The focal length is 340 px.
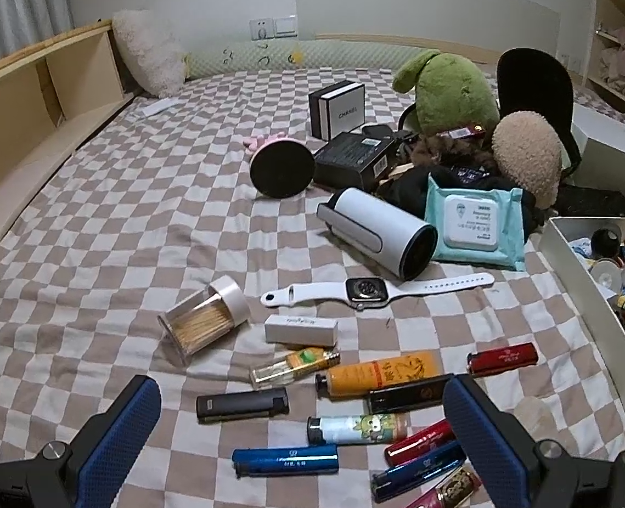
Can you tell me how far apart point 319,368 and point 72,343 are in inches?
10.38

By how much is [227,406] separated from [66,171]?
63.4cm

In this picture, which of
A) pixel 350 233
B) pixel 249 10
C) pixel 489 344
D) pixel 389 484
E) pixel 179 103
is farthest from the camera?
pixel 249 10

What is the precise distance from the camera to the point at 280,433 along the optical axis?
24.2cm

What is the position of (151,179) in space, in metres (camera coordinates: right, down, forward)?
(-0.284, -0.138, 0.542)

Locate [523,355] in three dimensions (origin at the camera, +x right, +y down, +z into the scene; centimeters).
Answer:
(20.7, 9.4, 27.2)

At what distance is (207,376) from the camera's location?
278 millimetres

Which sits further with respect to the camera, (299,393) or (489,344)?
(489,344)

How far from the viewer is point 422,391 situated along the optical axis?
0.255m

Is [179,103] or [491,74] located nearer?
[179,103]

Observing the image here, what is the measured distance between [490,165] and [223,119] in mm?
574

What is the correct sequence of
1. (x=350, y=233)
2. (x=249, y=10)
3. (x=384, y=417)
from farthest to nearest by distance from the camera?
(x=249, y=10), (x=350, y=233), (x=384, y=417)

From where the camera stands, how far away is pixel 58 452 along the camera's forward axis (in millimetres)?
55

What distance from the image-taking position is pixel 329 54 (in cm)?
103.5

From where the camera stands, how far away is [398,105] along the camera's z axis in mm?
777

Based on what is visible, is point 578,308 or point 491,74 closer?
point 578,308

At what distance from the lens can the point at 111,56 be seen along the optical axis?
757 mm

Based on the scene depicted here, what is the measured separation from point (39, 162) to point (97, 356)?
65.2cm

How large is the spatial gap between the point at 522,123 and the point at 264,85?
752 millimetres

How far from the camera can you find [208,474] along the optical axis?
210 millimetres

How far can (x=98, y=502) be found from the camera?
5.4 centimetres

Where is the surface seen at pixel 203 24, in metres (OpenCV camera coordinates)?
(-0.396, -0.881, 1.014)

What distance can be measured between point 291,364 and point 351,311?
0.289ft
